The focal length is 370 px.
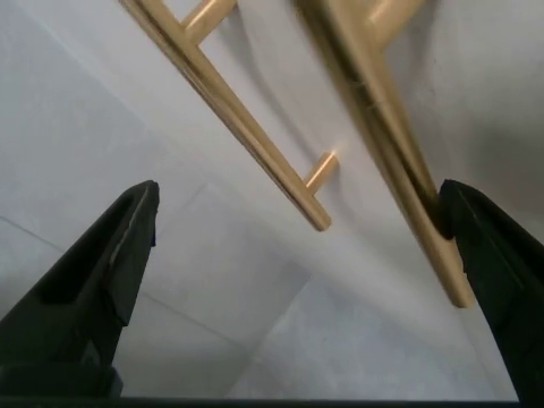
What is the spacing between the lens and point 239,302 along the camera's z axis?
2.420ft

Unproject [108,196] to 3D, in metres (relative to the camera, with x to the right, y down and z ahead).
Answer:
(-0.233, -0.010, 0.531)

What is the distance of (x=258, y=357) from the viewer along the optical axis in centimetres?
81.3

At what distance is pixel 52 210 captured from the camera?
497 mm

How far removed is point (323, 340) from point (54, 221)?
53.1cm

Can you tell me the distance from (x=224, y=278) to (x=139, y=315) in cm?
16.1

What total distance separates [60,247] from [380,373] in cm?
55.8

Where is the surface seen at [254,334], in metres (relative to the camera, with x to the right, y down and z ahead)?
(-0.037, 0.277, 0.787)

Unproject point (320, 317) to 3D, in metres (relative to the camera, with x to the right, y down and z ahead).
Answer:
(0.101, 0.239, 0.779)

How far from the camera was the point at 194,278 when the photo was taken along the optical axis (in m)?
0.662

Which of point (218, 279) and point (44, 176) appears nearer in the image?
point (44, 176)

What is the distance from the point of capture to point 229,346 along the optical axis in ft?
2.482

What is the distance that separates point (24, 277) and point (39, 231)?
66mm

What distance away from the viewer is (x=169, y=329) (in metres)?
0.663

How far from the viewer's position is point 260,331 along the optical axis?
2.614 feet

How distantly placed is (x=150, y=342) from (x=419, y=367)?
462 millimetres

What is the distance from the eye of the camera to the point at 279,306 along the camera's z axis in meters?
0.806

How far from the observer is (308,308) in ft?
2.640

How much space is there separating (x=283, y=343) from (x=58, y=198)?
1.736ft
